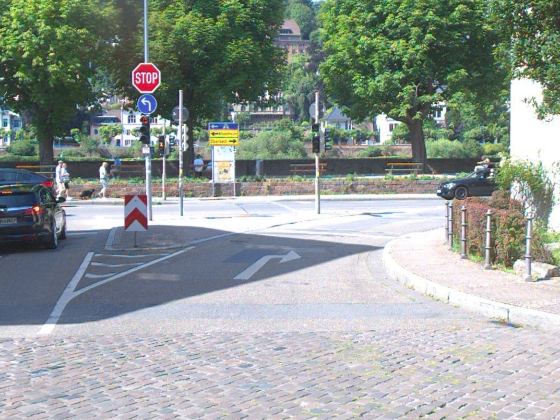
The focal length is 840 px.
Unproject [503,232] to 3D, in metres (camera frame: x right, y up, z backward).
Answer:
(3.50, -0.33, -13.23)

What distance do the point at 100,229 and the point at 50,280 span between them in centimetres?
1130

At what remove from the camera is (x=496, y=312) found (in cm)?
998

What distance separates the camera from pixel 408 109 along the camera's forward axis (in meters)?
51.4

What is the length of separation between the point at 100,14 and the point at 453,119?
20.4 m

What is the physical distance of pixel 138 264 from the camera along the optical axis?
50.9 feet

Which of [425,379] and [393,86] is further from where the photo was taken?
[393,86]

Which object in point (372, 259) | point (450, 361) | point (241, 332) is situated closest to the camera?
point (450, 361)

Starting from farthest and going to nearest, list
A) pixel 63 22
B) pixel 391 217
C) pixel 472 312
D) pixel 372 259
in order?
pixel 63 22
pixel 391 217
pixel 372 259
pixel 472 312

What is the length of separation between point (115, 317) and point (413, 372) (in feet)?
13.8

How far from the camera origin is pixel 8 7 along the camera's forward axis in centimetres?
4289

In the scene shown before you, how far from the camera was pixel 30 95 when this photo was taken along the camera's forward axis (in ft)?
153

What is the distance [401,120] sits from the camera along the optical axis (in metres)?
52.3

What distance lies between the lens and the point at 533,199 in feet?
65.6

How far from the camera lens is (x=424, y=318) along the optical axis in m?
9.61

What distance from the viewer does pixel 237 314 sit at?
10.0 meters

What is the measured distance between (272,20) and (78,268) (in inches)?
1304

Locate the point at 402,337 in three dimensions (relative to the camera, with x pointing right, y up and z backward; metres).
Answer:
(1.23, -1.22, -8.50)

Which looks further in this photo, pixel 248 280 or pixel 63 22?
pixel 63 22

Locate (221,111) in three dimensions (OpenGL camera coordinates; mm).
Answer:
(-2964, 4691, -42149)

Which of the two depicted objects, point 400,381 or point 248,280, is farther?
point 248,280

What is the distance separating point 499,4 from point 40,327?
925cm

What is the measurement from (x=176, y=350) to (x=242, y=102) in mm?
43158
